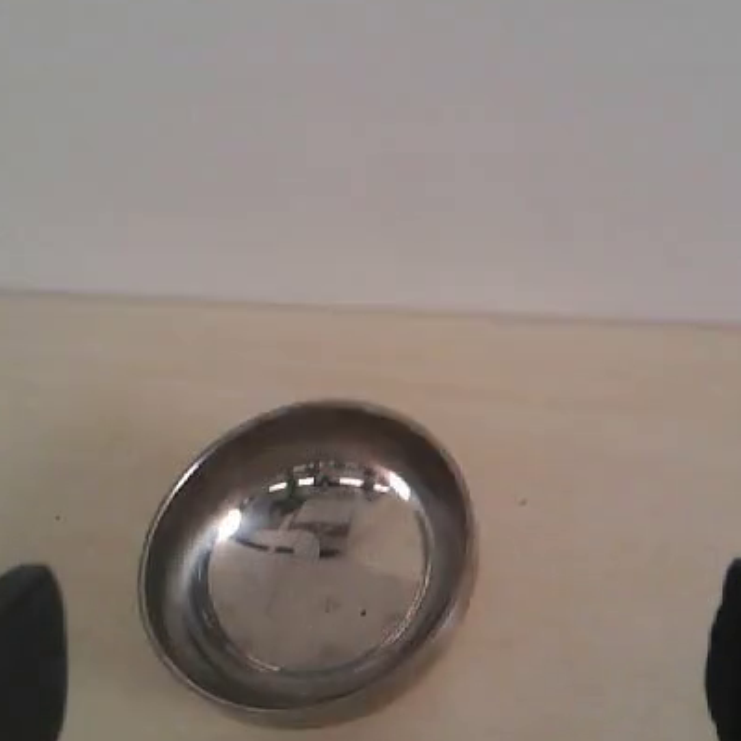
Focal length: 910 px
- Say whether the back steel bowl at (301,559) is less than 200 millimetres from the pincer tips. True or false?
- false
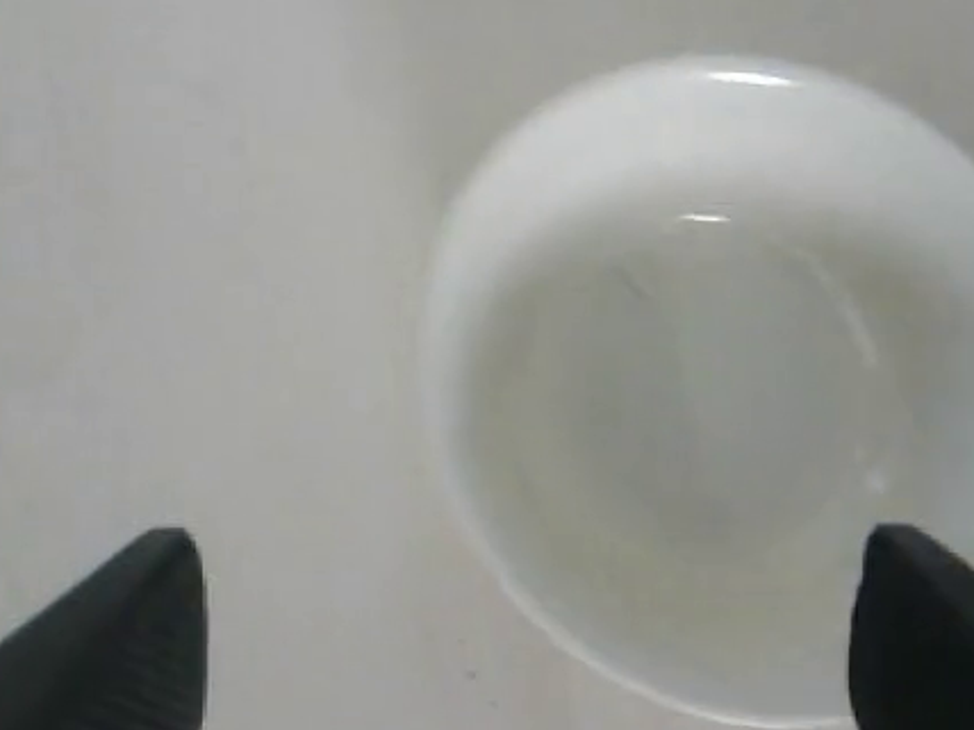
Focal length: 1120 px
- Say whether the white bowl at (754,387) is less than 200 millimetres from the pincer tips. True or false?
- true
